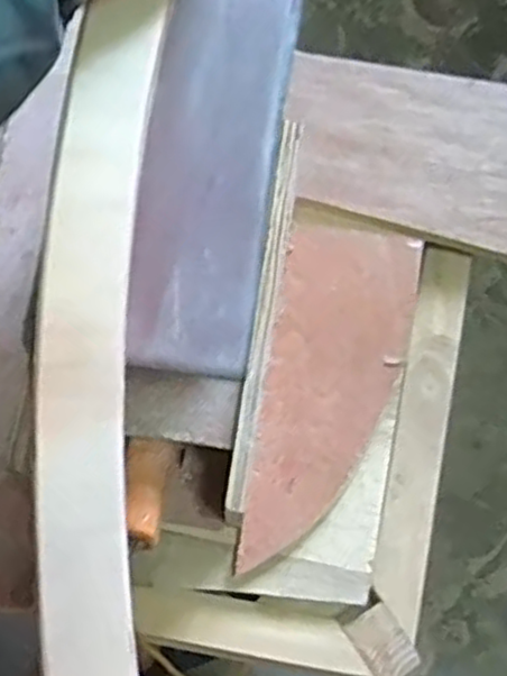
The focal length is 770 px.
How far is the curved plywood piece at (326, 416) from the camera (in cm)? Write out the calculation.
Edges: (319, 215), (255, 569)
True size ≈ 25.8 cm
Size in the image = sqrt((319 - 255)^2 + (569 - 215)^2) = 360 px
Distance from the camera = focal length * true size / size in the image = 770 * 25.8 / 360 = 55.2 cm
